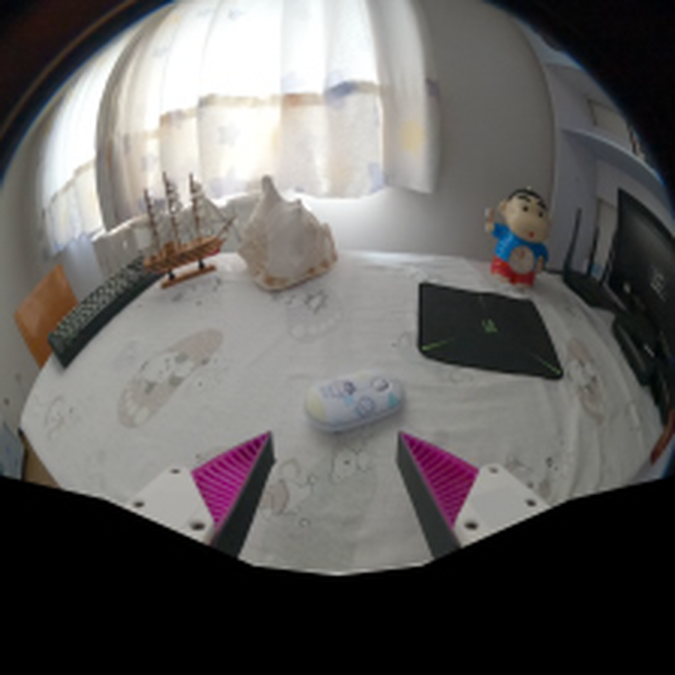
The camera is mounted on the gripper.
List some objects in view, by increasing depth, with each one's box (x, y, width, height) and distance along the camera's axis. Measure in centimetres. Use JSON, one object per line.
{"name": "black mouse pad", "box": [419, 283, 145, 97], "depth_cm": 37.3}
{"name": "white conch shell", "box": [238, 178, 100, 111], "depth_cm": 41.9}
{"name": "cartoon boy figurine", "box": [485, 187, 66, 99], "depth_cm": 44.2}
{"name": "wooden model ship", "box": [145, 175, 90, 111], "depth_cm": 45.4}

